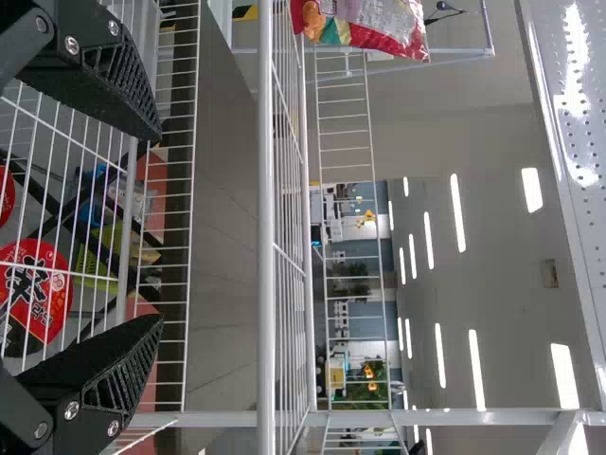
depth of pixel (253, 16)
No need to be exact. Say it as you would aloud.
Six feet.
